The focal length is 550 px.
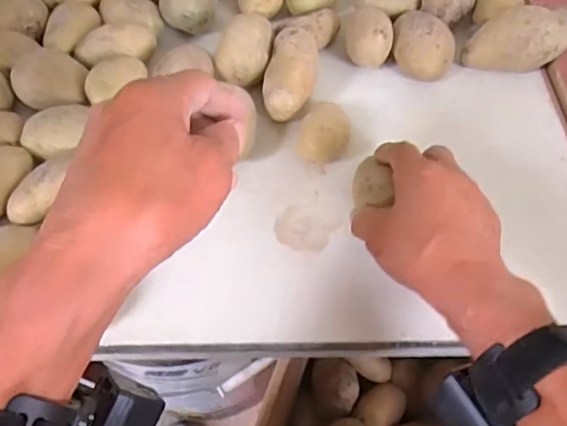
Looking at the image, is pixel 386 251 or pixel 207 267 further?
pixel 207 267

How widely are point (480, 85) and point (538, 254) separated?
0.604 feet

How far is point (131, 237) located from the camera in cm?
22.1

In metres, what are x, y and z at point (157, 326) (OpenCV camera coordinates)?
(-0.094, 0.085, 0.411)

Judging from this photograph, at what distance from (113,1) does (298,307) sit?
1.257ft

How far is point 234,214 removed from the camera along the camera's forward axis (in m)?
0.47

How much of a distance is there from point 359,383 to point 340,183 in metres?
0.29

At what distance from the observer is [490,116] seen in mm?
531

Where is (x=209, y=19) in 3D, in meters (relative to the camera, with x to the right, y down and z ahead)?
(-0.079, -0.207, 0.587)

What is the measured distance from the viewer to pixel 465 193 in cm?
35.8

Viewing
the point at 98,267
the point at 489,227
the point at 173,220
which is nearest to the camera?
the point at 98,267

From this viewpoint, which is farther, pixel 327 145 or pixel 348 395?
pixel 348 395

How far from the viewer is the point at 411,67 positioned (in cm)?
53.9

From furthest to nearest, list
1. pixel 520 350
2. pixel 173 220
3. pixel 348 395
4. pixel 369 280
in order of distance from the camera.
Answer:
1. pixel 348 395
2. pixel 369 280
3. pixel 520 350
4. pixel 173 220

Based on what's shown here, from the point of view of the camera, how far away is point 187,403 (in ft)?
2.29

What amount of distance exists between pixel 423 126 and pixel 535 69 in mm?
128

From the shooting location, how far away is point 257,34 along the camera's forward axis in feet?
1.69

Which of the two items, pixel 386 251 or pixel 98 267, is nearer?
pixel 98 267

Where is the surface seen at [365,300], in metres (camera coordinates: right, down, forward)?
(0.064, 0.068, 0.425)

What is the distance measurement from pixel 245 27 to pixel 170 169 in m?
0.32

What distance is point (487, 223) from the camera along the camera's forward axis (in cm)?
35.4

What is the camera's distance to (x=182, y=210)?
0.24 m

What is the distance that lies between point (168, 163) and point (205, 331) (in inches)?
8.36
